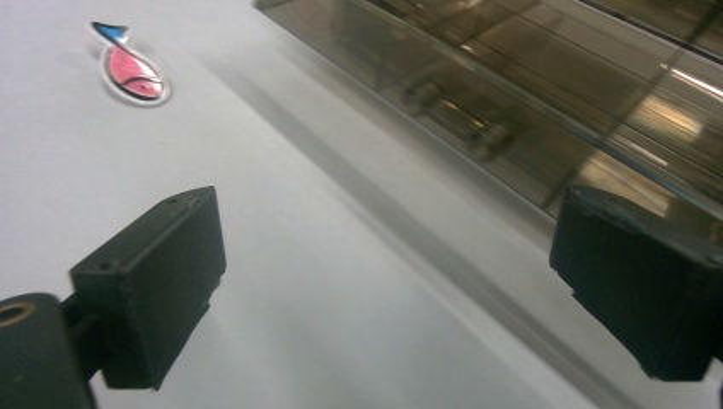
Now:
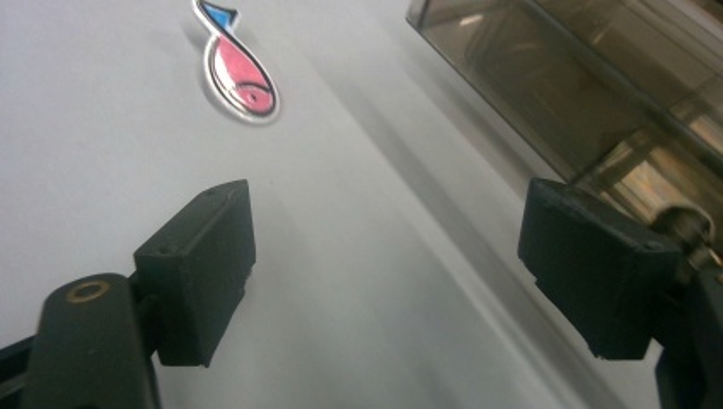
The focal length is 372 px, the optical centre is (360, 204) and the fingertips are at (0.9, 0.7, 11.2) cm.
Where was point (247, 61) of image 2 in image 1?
[137, 62]
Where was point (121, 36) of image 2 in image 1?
[33, 59]
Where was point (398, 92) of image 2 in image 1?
[275, 71]
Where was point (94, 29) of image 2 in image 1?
[9, 58]
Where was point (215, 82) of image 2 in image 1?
[112, 81]
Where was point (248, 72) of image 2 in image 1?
[139, 70]
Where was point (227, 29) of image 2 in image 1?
[119, 41]
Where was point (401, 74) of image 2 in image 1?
[279, 58]
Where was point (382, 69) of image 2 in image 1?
[261, 55]
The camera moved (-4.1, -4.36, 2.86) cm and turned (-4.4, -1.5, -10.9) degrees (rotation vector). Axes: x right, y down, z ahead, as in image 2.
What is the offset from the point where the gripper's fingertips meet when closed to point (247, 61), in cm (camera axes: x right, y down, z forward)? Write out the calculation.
Same point in image 1: (137, 62)
Lens distortion: small
With the camera's turn undone = (137, 62) rotated by (4.4, 1.5, 10.9) degrees = (176, -10)
Parallax in x = 176 - 247 = -71 px
Pixels from centre = 176 - 360 = -184 px
Depth = (focal length * move right - pixels from centre * move ahead) / parallax = (372 * (-4.1) - (-184) * 2.86) / (-71) = (-1525.2 - (-526.24)) / (-71) = -998.96 / (-71) = 14.1 cm
Right of the camera = (x - centre x) * depth / focal length = (247 - 360) * 14.1 / 372 = -4.3 cm
Down from the camera = (y - centre y) * depth / focal length = (61 - 204) * 14.1 / 372 = -5.4 cm
Offset = (right, down, depth) - fingertips = (-4.3, -5.4, 14.1) - (0.9, 0.7, 11.2) = (-5.2, -6.1, 2.9) cm
Between the fingers? no
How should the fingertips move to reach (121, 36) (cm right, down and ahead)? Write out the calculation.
Same point in image 1: (33, 59)
Lens distortion: small
With the camera's turn undone = (33, 59) rotated by (4.4, 1.5, 10.9) degrees = (74, -32)
Parallax in y = -32 - 36 = -68 px
Pixels from centre = -32 - 204 = -236 px
Depth = (focal length * move down - pixels from centre * move ahead) / parallax = (372 * (-4.36) - (-236) * 2.86) / (-68) = (-1621.92 - (-674.96)) / (-68) = -946.96 / (-68) = 13.9 cm
Right of the camera = (x - centre x) * depth / focal length = (121 - 360) * 13.9 / 372 = -8.9 cm
Down from the camera = (y - centre y) * depth / focal length = (36 - 204) * 13.9 / 372 = -6.3 cm
Offset = (right, down, depth) - fingertips = (-8.9, -6.3, 13.9) - (0.9, 0.7, 11.2) = (-9.8, -7.0, 2.7) cm
Between the fingers? no
